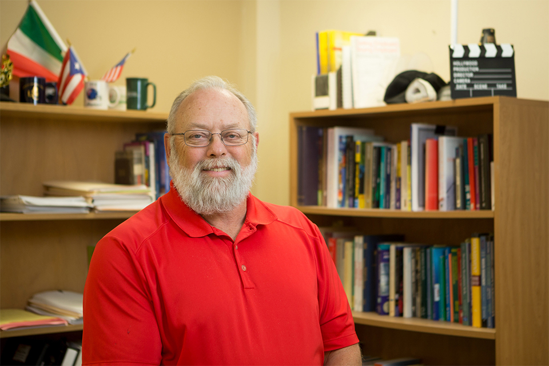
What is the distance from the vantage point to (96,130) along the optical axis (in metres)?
2.45

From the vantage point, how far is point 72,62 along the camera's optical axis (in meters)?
2.19

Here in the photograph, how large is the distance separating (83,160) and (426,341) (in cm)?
175

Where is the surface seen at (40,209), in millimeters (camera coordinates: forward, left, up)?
(2047, 898, -100)

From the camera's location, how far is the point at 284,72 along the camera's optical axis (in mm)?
2939

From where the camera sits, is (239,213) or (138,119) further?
(138,119)

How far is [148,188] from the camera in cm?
227

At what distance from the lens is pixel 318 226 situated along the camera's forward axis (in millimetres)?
2471

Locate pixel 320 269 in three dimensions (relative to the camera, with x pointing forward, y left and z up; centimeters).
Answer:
(154, -13, -25)

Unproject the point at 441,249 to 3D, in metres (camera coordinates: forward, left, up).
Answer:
(2.08, -0.65, -0.26)

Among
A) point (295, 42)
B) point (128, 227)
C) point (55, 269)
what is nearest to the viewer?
point (128, 227)

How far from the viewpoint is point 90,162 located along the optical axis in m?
2.44

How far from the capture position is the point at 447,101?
1.96 meters

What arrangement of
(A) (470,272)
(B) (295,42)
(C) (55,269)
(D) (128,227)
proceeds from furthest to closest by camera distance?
(B) (295,42)
(C) (55,269)
(A) (470,272)
(D) (128,227)

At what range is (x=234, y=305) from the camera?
50.4 inches

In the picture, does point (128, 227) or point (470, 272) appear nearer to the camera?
point (128, 227)

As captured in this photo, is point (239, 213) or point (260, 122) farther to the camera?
point (260, 122)

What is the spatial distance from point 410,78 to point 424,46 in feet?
1.27

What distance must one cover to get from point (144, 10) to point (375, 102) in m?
1.24

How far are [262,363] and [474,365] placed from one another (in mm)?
1324

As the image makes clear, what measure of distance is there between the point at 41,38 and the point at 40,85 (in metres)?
0.31

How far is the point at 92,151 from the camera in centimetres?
244

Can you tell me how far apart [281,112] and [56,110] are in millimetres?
1254
